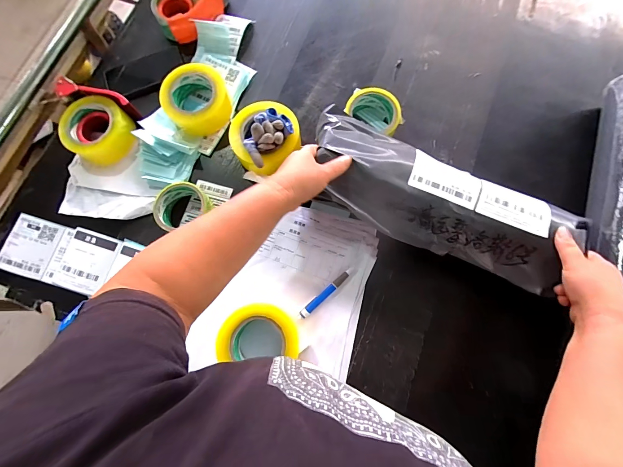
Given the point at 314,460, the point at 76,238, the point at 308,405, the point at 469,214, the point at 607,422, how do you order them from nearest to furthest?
the point at 314,460
the point at 308,405
the point at 607,422
the point at 469,214
the point at 76,238

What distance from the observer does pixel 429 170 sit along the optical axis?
43.7 centimetres

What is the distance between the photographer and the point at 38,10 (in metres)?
0.658

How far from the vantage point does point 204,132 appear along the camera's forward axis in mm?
569

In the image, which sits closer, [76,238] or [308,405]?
[308,405]

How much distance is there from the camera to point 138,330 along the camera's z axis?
223 mm

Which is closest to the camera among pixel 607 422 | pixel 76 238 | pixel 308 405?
pixel 308 405

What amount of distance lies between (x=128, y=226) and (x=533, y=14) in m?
0.918

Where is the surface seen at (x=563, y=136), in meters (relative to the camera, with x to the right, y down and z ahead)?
(0.476, -0.183, 0.557)

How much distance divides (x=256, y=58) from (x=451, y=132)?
1.398ft

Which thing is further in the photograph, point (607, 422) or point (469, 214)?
point (469, 214)

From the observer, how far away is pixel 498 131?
0.563 metres

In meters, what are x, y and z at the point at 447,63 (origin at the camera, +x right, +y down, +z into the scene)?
(0.277, -0.346, 0.599)

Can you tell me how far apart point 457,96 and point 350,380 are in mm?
566

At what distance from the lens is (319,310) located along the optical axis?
0.491 meters

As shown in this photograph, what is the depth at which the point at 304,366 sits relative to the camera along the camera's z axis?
293mm

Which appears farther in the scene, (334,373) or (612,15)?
(612,15)

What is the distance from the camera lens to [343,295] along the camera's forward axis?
495 mm

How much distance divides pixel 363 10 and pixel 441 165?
428mm

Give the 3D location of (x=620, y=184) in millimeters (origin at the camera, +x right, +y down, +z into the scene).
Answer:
(478, -75, 456)

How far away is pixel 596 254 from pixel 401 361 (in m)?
0.309

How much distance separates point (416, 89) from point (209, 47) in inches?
17.03

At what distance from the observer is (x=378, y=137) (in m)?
0.477
